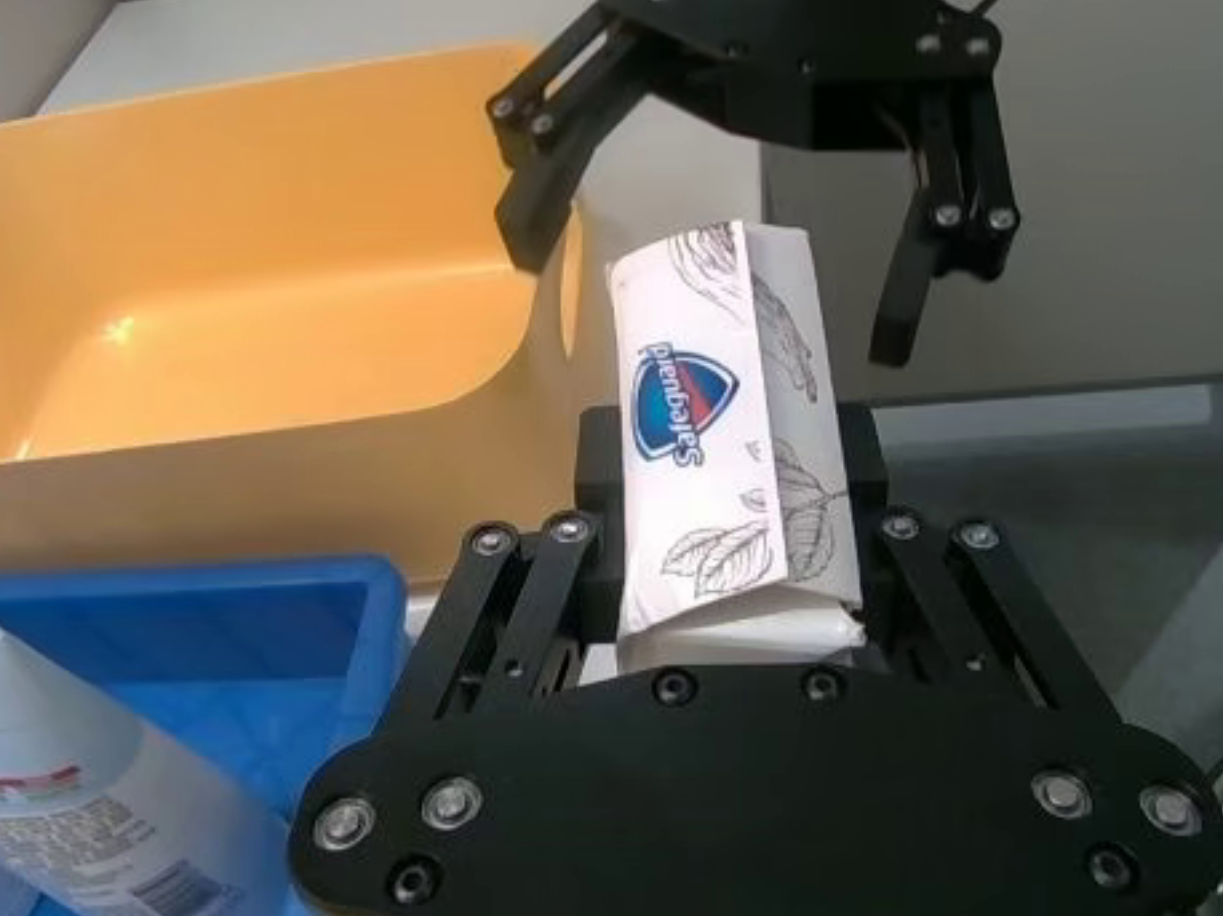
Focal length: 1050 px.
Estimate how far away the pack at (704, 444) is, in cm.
15.3
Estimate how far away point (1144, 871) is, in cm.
9.9
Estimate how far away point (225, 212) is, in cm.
46.4
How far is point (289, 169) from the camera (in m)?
0.448
